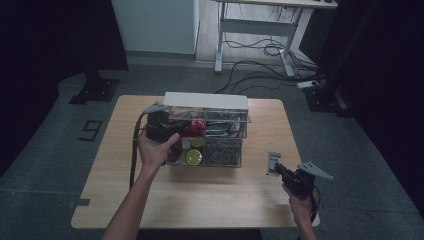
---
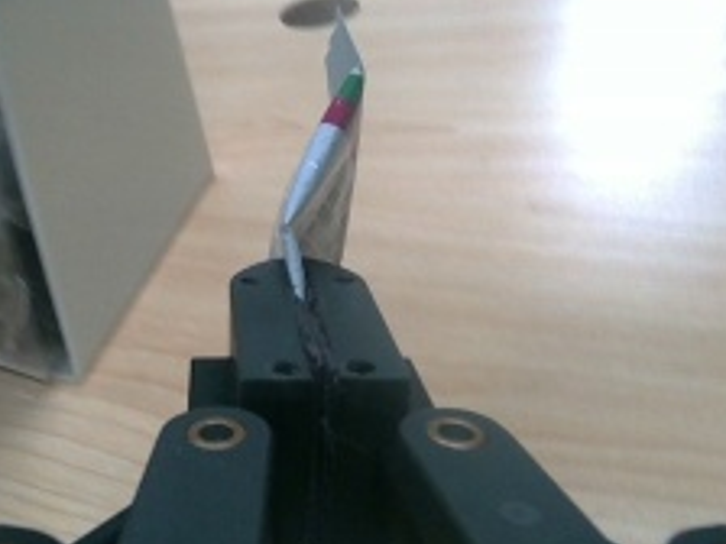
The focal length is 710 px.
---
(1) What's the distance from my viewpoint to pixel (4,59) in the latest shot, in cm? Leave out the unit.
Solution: 18.3
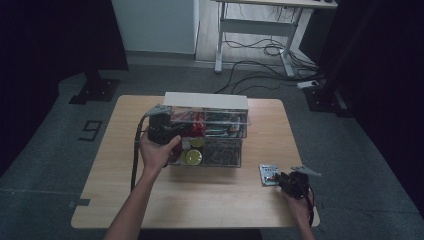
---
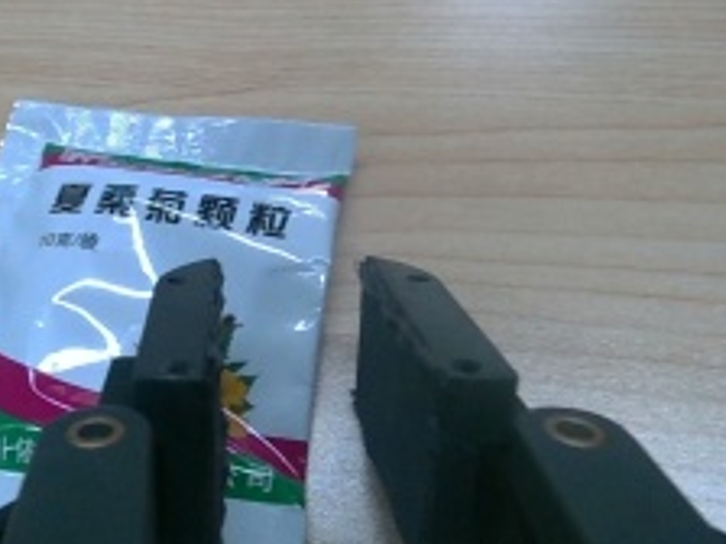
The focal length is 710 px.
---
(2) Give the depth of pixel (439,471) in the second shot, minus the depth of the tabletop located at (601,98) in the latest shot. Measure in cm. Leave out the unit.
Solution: -7.9
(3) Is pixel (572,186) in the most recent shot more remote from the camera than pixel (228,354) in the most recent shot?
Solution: yep
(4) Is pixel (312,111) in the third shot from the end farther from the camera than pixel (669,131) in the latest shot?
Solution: yep
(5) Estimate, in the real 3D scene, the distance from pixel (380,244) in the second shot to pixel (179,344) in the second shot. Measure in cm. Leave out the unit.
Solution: 8.6
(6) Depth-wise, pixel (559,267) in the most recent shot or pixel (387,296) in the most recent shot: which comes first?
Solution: pixel (387,296) in the most recent shot
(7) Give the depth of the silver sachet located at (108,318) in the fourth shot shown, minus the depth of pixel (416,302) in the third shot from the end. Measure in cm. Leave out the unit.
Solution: -14.8
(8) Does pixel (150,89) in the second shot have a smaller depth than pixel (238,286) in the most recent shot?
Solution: nope
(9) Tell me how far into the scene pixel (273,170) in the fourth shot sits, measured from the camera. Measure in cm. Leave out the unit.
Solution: 13.2
